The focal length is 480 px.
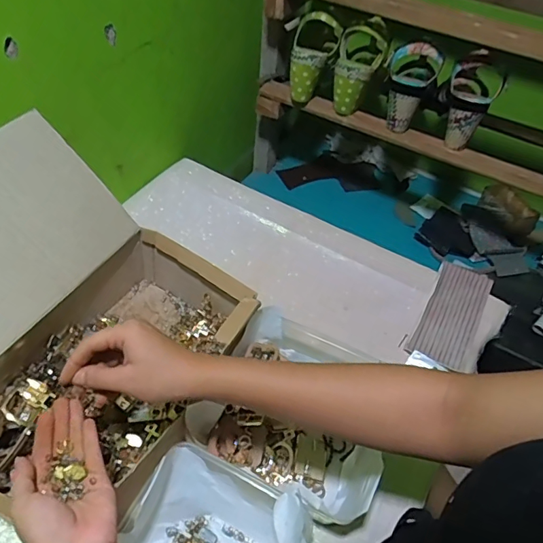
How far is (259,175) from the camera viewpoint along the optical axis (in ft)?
3.625

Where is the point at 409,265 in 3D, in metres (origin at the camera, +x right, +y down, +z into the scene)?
(0.221, -0.010, 0.769)

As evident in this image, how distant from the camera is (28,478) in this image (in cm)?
37.3

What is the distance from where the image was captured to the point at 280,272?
75.3cm

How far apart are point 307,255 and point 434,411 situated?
43.8 cm

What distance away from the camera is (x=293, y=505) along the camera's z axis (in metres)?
0.447

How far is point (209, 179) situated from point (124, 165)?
6.08 inches

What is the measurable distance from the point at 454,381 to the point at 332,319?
0.342 meters

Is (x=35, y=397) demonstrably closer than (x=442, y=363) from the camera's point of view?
Yes

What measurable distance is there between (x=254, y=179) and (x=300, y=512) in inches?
31.35

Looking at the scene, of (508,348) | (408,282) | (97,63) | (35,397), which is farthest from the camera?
(508,348)

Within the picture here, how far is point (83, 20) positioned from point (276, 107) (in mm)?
405

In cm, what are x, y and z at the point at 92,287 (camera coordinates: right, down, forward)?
(-23.2, 2.0, 61.0)

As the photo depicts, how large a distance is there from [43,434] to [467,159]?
2.447ft

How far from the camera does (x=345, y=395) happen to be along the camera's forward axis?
38.6 centimetres

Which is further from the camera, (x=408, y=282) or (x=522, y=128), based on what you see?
(x=522, y=128)

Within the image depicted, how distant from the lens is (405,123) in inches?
32.23

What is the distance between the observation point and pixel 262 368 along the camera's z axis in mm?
397

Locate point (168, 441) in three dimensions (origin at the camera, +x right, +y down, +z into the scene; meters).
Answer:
(-0.106, 0.175, 0.484)

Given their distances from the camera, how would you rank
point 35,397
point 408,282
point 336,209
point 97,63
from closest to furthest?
point 35,397 → point 97,63 → point 408,282 → point 336,209

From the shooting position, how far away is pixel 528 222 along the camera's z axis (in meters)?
1.061

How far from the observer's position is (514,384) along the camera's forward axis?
0.332 meters

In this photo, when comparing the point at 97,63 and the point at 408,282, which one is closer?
the point at 97,63
